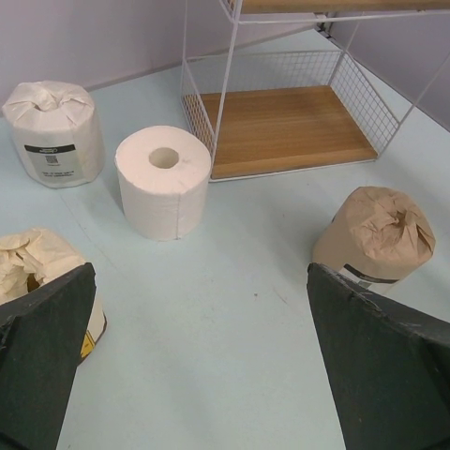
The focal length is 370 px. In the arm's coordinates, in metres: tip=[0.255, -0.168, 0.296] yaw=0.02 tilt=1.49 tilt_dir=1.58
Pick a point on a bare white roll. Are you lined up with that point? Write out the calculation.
Bare white roll: pixel (164, 164)
Going straight down, the gripper lands at: (175, 400)
Offset right in the picture ≈ -0.027 m
Offset up in the picture ≈ 0.255 m
Picture right, in the arm's axes = (cos(yaw), sin(yaw)) = (cos(0.02), sin(0.02)) = (1.000, 0.020)
Picture up, in the arm's axes = (-sin(yaw), cos(yaw)) = (-0.020, 1.000)
Move = offset right × picture right + offset up × picture up = -0.027 × (1.000, 0.020) + 0.255 × (-0.020, 1.000) = (-0.032, 0.254) m
New position = tip + move = (0.255, -0.168) + (-0.032, 0.254) = (0.223, 0.086) m
Distance to move = √((-0.032)² + 0.254²) = 0.256 m
Lined up (within 0.02 m)? 0.256 ≥ 0.02, so no
